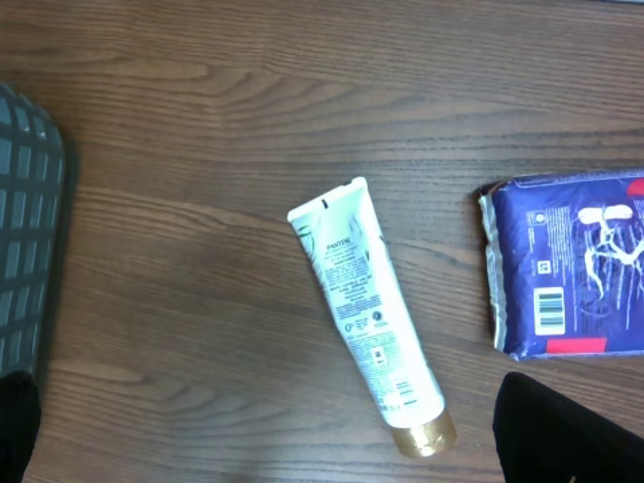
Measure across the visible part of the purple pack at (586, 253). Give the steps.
True size ≈ 12.5 cm
Edge pixels: (582, 174), (592, 355)
Size in the image = √((592 − 582)² + (355 − 174)²) = 181 px
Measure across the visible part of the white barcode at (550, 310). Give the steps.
True size ≈ 3.3 cm
Edge pixels: (550, 287), (550, 334)
Size in the image = 334 − 287 = 47 px
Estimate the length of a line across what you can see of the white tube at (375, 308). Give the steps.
True size ≈ 21.1 cm
Edge pixels: (324, 195), (439, 448)
Size in the image = √((439 − 324)² + (448 − 195)²) = 278 px
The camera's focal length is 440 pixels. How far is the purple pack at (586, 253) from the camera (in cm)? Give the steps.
Distance from the camera = focal length × true size / size in the image = 440 × 12.5 / 181 = 30.4 cm
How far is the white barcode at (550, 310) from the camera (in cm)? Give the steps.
Distance from the camera = focal length × true size / size in the image = 440 × 3.3 / 47 = 30.9 cm
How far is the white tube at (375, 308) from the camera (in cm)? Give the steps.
Distance from the camera = focal length × true size / size in the image = 440 × 21.1 / 278 = 33.4 cm
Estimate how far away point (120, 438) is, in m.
0.408
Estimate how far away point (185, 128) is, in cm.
39.1
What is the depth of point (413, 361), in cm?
32.3
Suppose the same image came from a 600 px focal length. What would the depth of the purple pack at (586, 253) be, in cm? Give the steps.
Distance from the camera = focal length × true size / size in the image = 600 × 12.5 / 181 = 41.4 cm
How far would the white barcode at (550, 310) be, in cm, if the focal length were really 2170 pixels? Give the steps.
Distance from the camera = focal length × true size / size in the image = 2170 × 3.3 / 47 = 152.4 cm
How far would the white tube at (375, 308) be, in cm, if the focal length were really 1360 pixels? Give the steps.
Distance from the camera = focal length × true size / size in the image = 1360 × 21.1 / 278 = 103.2 cm
